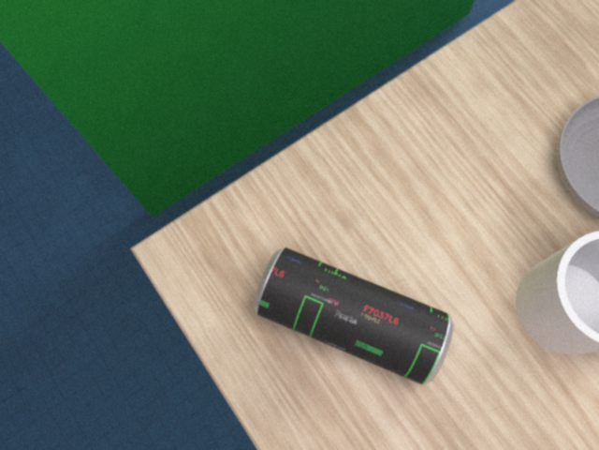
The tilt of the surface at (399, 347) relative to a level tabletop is 27°.
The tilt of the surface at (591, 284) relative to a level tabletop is 1°.
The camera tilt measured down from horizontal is 74°.
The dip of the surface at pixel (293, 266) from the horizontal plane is 26°.
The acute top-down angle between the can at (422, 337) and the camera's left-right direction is 23°.
